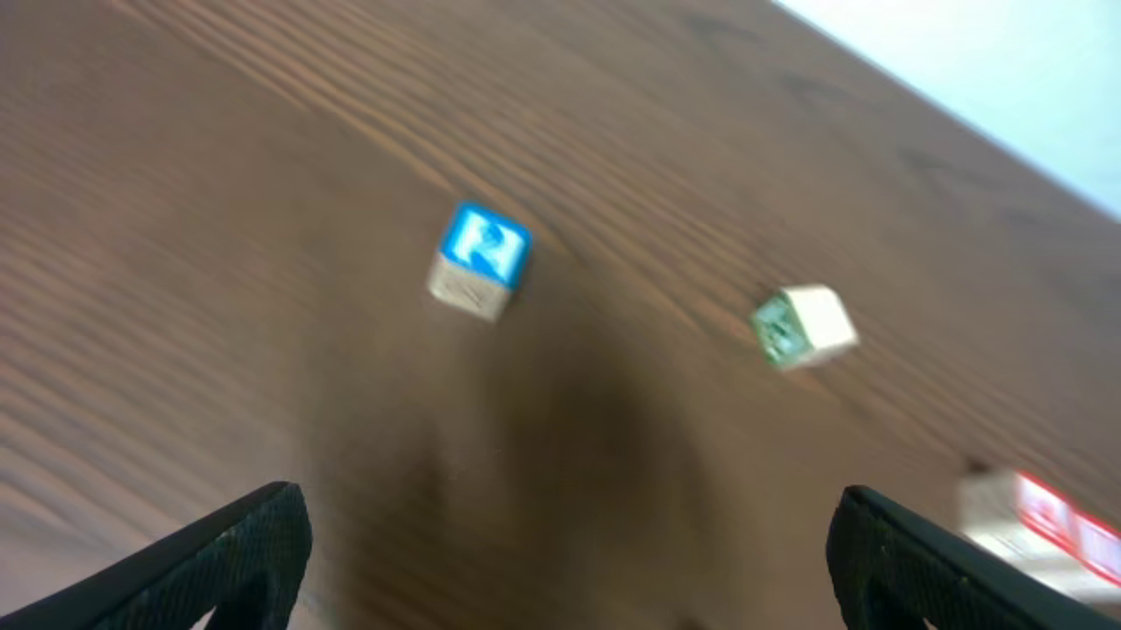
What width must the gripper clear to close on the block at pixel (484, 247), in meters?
The physical width of the block at pixel (484, 247) comes out to 0.032 m.
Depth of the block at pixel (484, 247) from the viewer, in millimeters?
The block at pixel (484, 247) sits 222 mm from the camera.
